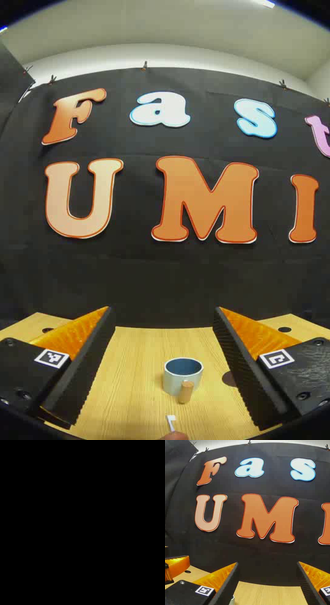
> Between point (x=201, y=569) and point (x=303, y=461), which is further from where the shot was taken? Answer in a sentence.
Point (x=201, y=569), it's more distant.
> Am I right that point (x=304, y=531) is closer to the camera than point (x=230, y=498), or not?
yes
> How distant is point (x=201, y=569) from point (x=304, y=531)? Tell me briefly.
Straight line: 83.9 cm.
